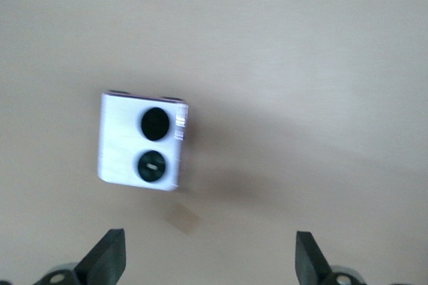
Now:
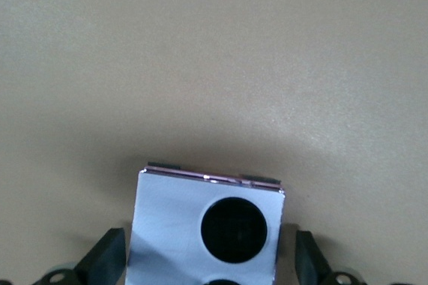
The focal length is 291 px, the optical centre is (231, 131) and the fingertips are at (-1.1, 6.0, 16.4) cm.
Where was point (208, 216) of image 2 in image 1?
[140, 118]
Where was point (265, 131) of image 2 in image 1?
[176, 72]
